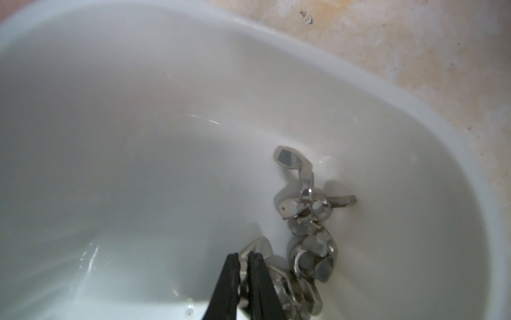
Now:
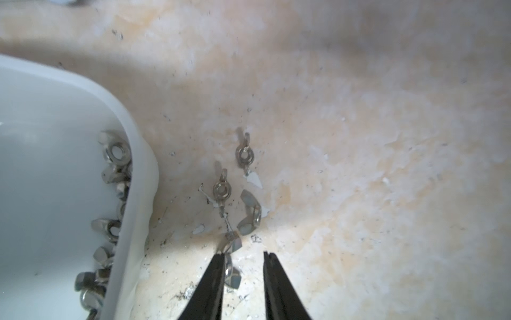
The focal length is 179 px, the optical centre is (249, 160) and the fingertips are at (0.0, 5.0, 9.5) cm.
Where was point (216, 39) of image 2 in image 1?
[430, 40]
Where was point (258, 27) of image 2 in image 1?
[489, 29]
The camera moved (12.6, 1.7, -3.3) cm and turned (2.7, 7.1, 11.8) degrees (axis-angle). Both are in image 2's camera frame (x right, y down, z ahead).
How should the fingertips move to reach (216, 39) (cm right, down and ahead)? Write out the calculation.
Same point in image 1: (430, 40)
Lens distortion: small
With the camera's turn undone = (430, 40) rotated by (-2.7, -7.1, -11.8) degrees = (363, 35)
Parallax in x = 363 - 216 = 147 px
Pixels from centre = 363 - 249 = 114 px
Depth = (focal length · move right - pixels from centre · move ahead) / parallax = (179 · 12.6 - 114 · (-3.3)) / 147 = (2255.4 - (-376.2)) / 147 = 2631.6 / 147 = 17.9 cm
Right of the camera ≈ -3.3 cm
Down from the camera ≈ -11.4 cm
Offset = (right, down, depth) - fingertips = (-3.3, -11.4, 17.9) - (0.0, 5.0, 9.5) = (-3.3, -16.4, 8.4) cm
Between the fingers? no
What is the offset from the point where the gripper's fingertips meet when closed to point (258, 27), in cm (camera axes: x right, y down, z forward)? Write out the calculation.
Same point in image 1: (489, 29)
Lens distortion: small
With the camera's turn undone = (489, 29) rotated by (-2.7, -7.1, -11.8) degrees = (405, 20)
Parallax in x = 405 - 258 = 147 px
Pixels from centre = 405 - 249 = 156 px
Depth = (focal length · move right - pixels from centre · move ahead) / parallax = (179 · 12.6 - 156 · (-3.3)) / 147 = (2255.4 - (-514.8)) / 147 = 2770.2 / 147 = 18.8 cm
Right of the camera ≈ 1.0 cm
Down from the camera ≈ -13.1 cm
Offset = (right, down, depth) - fingertips = (1.0, -13.1, 18.8) - (0.0, 5.0, 9.5) = (1.0, -18.1, 9.3) cm
Between the fingers? no
